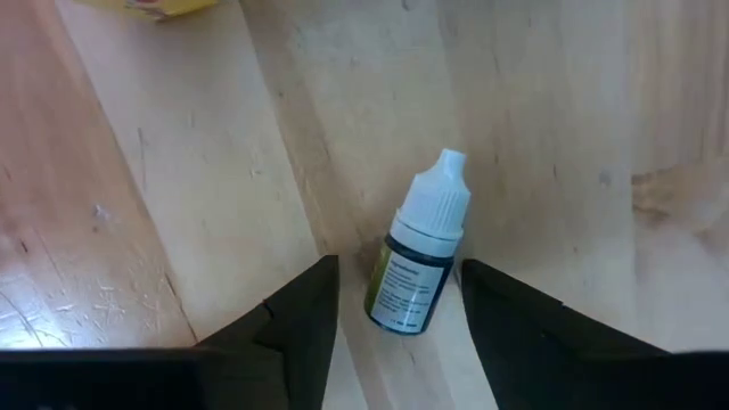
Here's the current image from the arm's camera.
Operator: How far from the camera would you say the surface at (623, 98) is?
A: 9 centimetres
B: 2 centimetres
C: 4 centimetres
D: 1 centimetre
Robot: A
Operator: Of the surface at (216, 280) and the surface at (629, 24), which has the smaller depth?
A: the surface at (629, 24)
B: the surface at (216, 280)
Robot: A
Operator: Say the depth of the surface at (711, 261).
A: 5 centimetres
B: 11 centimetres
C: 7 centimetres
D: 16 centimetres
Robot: B
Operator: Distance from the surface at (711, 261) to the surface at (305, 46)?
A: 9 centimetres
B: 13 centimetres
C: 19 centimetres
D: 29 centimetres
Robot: B
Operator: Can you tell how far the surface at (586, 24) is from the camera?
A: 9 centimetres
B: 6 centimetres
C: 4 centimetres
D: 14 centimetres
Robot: A
